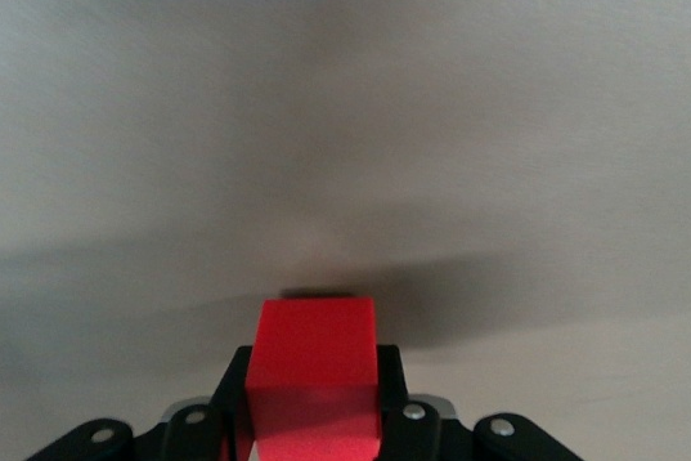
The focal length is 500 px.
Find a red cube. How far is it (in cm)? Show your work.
Position in the image: (312, 374)
Edges: (246, 384), (377, 379)
Apparent span = sqrt((377 - 246)**2 + (384 - 379)**2) = 131 px
Actual span ~ 3.5 cm
Depth = focal length * actual span / apparent span = 500 * 3.5 / 131 = 13.4 cm
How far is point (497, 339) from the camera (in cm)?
16.1
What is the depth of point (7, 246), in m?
0.15
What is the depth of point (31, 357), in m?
0.17
